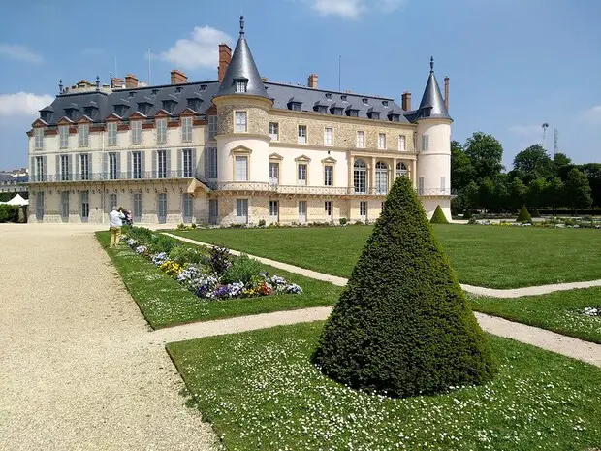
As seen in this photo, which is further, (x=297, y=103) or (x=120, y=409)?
(x=297, y=103)

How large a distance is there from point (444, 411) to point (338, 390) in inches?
35.1

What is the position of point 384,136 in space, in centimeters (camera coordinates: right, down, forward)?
(769, -818, 3959)

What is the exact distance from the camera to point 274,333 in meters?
5.54

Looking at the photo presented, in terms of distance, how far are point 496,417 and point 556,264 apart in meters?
9.29

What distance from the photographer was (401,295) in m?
3.86

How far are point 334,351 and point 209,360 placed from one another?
1414mm

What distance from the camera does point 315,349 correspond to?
4820 mm

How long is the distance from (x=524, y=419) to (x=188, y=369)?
3070mm

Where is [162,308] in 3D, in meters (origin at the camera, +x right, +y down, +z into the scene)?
(-2.19, 1.32, 6.84)

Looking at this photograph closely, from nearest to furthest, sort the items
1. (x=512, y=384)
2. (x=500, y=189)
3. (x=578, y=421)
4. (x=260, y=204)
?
(x=578, y=421) → (x=512, y=384) → (x=260, y=204) → (x=500, y=189)

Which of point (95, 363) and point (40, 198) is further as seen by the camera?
point (40, 198)

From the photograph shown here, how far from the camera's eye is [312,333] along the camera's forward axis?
551 centimetres

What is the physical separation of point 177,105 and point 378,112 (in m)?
17.8

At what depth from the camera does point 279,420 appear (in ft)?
11.0

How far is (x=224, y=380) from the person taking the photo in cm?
408

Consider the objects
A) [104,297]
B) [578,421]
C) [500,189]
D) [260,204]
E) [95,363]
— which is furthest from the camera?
[500,189]

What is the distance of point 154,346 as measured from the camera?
5258 millimetres

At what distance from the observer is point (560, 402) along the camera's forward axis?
11.8 feet

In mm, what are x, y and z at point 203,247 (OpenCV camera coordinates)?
(-2986, 683, 13227)

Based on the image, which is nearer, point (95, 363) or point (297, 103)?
point (95, 363)

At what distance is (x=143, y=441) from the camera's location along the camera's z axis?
10.5 feet

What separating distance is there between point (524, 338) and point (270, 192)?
95.2 ft
